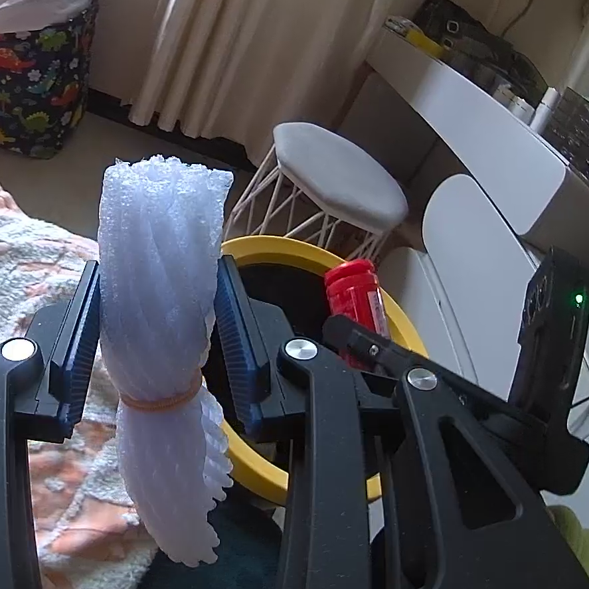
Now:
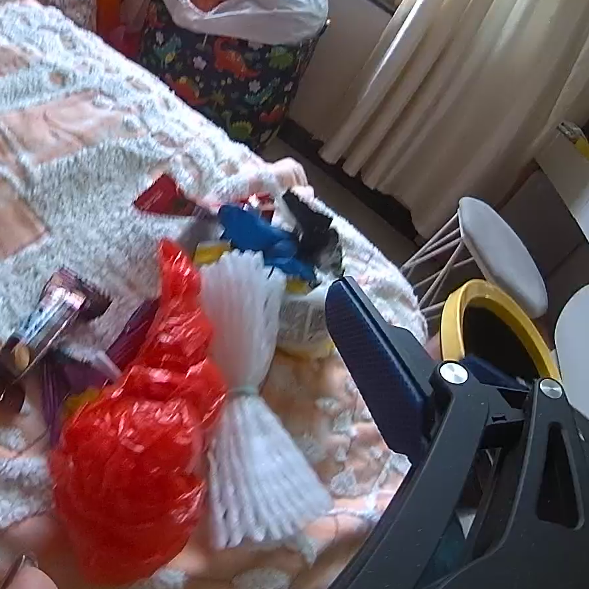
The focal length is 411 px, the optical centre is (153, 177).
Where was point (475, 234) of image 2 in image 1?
[293, 162]
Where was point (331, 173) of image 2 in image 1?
[151, 133]
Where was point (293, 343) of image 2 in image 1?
out of view
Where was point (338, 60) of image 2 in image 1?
[128, 21]
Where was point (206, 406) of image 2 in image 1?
out of view
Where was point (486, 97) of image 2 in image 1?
[292, 15]
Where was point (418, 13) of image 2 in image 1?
out of view
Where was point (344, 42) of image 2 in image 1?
out of view
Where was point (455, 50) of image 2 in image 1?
out of view
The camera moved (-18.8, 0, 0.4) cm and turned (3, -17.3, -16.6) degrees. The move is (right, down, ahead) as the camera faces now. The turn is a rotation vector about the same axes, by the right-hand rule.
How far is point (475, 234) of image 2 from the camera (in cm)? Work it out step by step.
In image 1: (293, 162)
Lens distortion: too large to triangulate
Depth ≈ 64.5 cm
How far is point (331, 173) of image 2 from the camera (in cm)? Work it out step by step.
In image 1: (151, 133)
Lens distortion: too large to triangulate
Depth ≈ 140.2 cm
